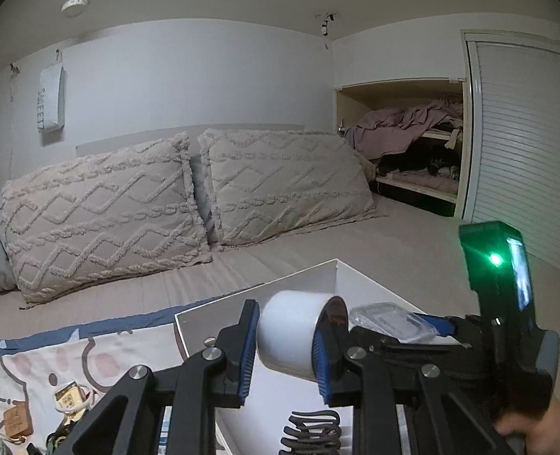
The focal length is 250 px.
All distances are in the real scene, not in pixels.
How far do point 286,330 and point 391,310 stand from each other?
16.2 centimetres

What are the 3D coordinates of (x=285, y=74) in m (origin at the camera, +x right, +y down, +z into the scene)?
(0.030, -0.825, 1.140)

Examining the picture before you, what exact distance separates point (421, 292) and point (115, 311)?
705 millimetres

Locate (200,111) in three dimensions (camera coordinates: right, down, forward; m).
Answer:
(-0.369, -0.542, 1.011)

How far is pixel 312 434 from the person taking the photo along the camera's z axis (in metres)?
0.18

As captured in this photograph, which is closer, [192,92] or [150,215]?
[150,215]

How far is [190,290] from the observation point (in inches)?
21.44

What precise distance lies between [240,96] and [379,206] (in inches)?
33.47

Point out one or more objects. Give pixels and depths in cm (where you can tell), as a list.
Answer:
- patterned cloth (44, 354)
- white tape roll (294, 330): 9.3 cm
- white box (188, 326): 28.7 cm

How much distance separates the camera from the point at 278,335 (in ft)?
0.31

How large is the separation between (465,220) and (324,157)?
0.65 meters

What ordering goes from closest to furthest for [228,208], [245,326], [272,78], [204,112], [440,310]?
[245,326] → [440,310] → [228,208] → [204,112] → [272,78]

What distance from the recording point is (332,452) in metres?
0.16

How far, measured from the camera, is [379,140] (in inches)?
43.59

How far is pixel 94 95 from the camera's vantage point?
0.73 meters

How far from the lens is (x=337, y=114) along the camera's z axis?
134.8 centimetres

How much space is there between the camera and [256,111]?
114.6 cm

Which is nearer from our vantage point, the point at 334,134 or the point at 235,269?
the point at 235,269
